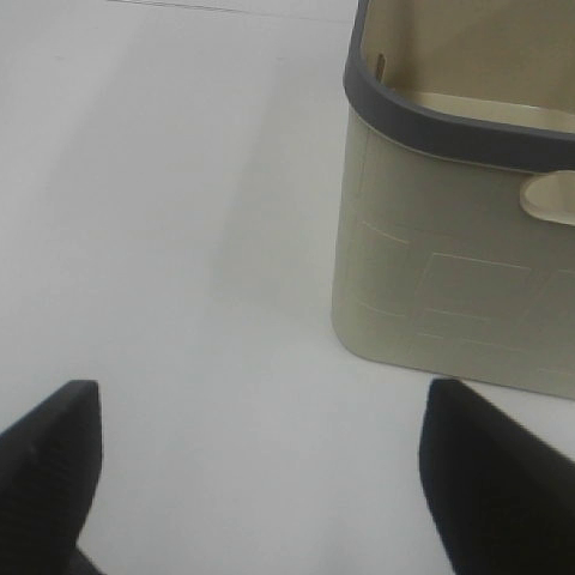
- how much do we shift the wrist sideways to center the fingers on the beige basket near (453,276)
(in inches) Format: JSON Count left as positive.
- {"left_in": -4.0}
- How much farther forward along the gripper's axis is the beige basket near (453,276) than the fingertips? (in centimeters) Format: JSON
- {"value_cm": 18.0}
